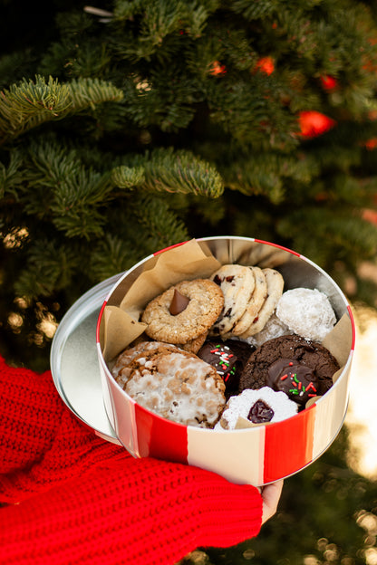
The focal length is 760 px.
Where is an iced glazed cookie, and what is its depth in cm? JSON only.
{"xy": [175, 386], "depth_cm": 61.9}
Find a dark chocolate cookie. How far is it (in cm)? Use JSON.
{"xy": [293, 353], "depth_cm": 65.1}
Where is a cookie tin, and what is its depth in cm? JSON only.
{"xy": [256, 441], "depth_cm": 54.6}
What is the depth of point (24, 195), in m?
0.645
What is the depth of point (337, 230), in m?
0.741
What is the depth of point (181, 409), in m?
0.611
